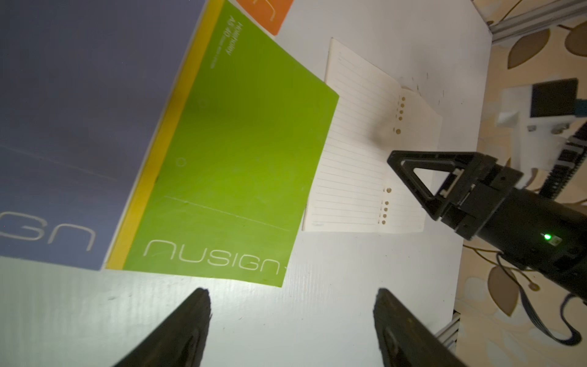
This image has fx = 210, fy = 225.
From the camera, how far is point 482,322? Report lengths in cm.
Close to 54.8 cm.
distance from camera to point 400,240? Report lengths in cm.
Somewhere near 36.0 cm.
Measure the straight-line distance from point 125,242 to point 482,322. Report lengths in cm.
80.8 cm
